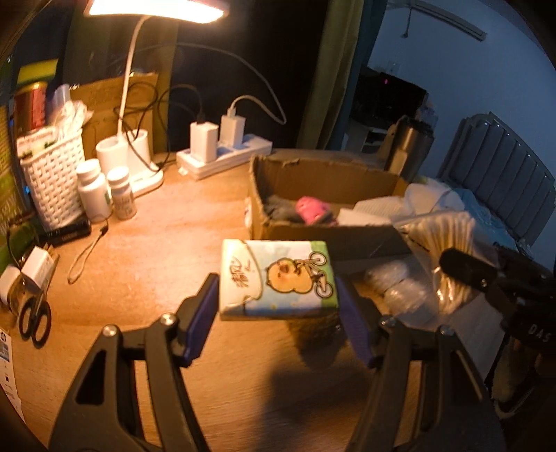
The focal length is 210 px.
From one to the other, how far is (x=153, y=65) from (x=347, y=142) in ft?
3.67

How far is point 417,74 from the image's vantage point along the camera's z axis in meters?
1.25

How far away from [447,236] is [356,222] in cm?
16.7

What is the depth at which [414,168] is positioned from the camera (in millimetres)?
377

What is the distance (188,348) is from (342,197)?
1.021 feet

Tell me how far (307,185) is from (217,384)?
26.8 centimetres

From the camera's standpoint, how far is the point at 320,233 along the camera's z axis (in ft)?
0.63

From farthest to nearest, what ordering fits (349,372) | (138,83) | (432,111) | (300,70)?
1. (300,70)
2. (432,111)
3. (138,83)
4. (349,372)

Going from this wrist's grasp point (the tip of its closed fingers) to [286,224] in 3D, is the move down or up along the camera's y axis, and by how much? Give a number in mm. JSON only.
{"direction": "up", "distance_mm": 35}

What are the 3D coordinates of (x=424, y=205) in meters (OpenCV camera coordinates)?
(0.225, -0.029, 0.267)

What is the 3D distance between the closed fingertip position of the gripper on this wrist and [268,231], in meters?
0.06

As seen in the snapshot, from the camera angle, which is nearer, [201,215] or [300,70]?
[201,215]

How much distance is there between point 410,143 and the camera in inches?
13.66

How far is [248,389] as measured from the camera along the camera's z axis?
0.419 feet

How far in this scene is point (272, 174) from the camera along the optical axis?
281 mm

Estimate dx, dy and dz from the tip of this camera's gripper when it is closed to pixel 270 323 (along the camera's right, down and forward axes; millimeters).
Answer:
(-5, 53, 46)

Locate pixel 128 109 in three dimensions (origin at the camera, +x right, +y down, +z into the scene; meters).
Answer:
(-0.240, -0.187, 0.246)

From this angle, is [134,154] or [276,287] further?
[134,154]

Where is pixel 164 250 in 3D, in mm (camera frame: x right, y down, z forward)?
(-123, 28, 211)

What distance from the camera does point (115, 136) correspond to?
0.24m

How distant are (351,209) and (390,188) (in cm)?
8.8

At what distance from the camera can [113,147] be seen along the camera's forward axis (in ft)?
0.75

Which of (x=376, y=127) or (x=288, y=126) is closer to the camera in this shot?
(x=288, y=126)

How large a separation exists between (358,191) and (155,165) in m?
0.34

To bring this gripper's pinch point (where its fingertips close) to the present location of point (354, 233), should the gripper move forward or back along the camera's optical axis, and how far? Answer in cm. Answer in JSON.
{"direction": "forward", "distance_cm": 7.1}

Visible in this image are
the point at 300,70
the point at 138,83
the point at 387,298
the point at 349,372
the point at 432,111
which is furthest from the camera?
the point at 300,70

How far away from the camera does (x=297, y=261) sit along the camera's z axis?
117mm
